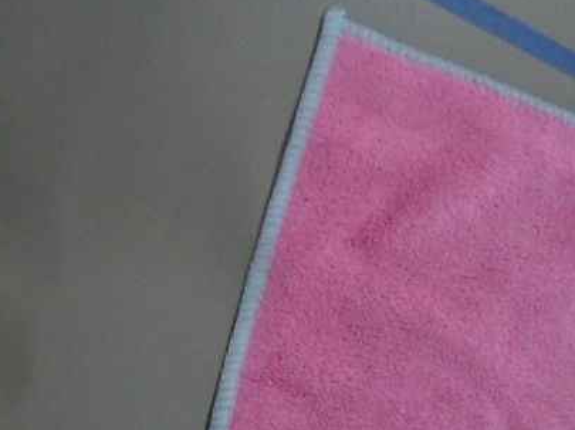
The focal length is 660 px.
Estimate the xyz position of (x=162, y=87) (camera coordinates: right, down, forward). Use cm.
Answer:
(-3.7, -3.8, 19.7)

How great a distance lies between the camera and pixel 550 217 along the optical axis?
242mm

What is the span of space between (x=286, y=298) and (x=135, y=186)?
58 mm

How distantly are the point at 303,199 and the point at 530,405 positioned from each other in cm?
11.8

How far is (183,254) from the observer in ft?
0.66

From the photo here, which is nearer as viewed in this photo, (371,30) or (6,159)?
(6,159)

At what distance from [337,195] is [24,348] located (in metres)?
0.10

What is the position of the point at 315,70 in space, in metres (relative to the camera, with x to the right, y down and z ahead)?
(0.009, -0.046, 0.210)

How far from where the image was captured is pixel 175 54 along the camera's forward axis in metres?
0.20

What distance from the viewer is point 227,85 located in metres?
0.20

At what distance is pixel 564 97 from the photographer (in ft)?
0.80

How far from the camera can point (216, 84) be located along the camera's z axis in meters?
0.20

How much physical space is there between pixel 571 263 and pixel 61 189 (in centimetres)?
18.2

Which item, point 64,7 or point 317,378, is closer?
point 64,7

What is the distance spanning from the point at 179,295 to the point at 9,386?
0.174 ft

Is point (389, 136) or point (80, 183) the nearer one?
point (80, 183)

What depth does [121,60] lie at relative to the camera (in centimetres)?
19.3

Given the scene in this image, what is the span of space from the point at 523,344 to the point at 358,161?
0.09 m

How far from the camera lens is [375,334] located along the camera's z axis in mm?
219

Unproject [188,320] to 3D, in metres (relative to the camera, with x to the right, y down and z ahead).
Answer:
(-0.030, 0.032, 0.202)

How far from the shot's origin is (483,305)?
9.19 inches
